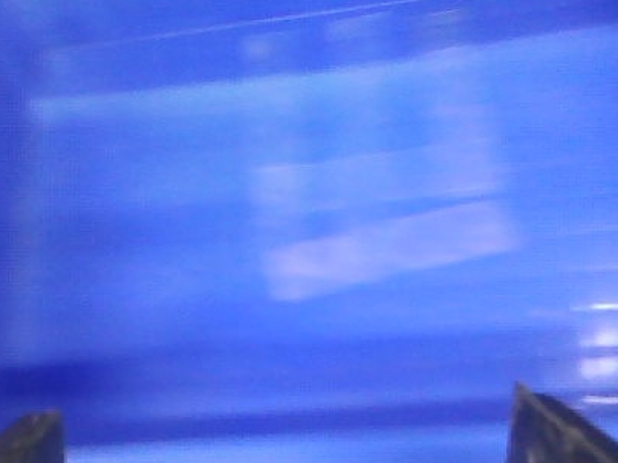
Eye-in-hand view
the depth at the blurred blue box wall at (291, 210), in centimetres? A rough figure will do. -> 40 cm
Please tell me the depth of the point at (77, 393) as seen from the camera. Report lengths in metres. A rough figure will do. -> 0.37 m
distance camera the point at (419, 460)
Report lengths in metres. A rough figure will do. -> 0.21 m
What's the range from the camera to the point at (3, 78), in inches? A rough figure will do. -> 17 in
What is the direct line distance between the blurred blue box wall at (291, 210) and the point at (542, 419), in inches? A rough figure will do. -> 12 in
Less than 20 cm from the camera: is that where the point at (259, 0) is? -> no
